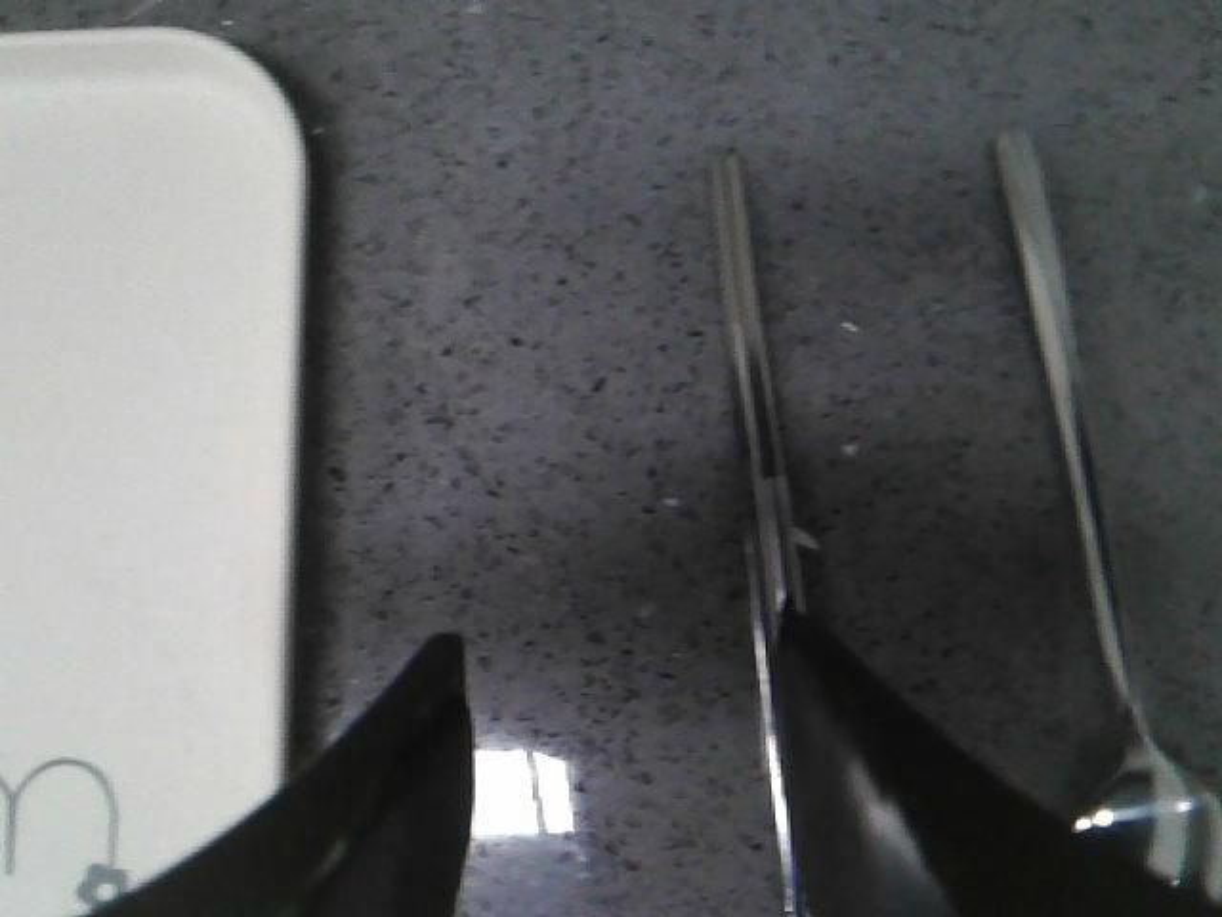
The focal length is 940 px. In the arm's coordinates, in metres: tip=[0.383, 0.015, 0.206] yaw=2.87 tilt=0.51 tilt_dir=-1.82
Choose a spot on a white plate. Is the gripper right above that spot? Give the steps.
White plate: at (155, 163)
Spot straight below the gripper: (631, 644)
Error right in the picture ≈ -0.106 m
Error up in the picture ≈ 0.111 m
Picture right, in the arm's axes = (cos(yaw), sin(yaw)) = (cos(2.87), sin(2.87)) = (-0.963, 0.268)
Picture up, in the arm's axes = (-sin(yaw), cos(yaw)) = (-0.268, -0.963)
Move = error right × picture right + error up × picture up = -0.106 × (-0.963, 0.268) + 0.111 × (-0.268, -0.963) = (0.072, -0.135) m
Target = tip + move = (0.383, 0.015) + (0.072, -0.135) = (0.455, -0.120) m
Length of the move = √(0.072² + (-0.135)²) = 0.153 m
Lined up (within 0.02 m)? 0.153 ≥ 0.02, so no
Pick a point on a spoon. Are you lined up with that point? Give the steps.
Spoon: at (1156, 810)
Spot straight below the gripper: (631, 644)
Error right in the picture ≈ 0.109 m
Error up in the picture ≈ -0.036 m
Picture right, in the arm's axes = (cos(yaw), sin(yaw)) = (cos(2.87), sin(2.87)) = (-0.963, 0.268)
Picture up, in the arm's axes = (-sin(yaw), cos(yaw)) = (-0.268, -0.963)
Move = error right × picture right + error up × picture up = 0.109 × (-0.963, 0.268) + (-0.036) × (-0.268, -0.963) = (-0.095, 0.064) m
Target = tip + move = (0.383, 0.015) + (-0.095, 0.064) = (0.288, 0.079) m
Length of the move = √((-0.095)² + 0.064²) = 0.115 m
Lined up (within 0.02 m)? 0.115 ≥ 0.02, so no
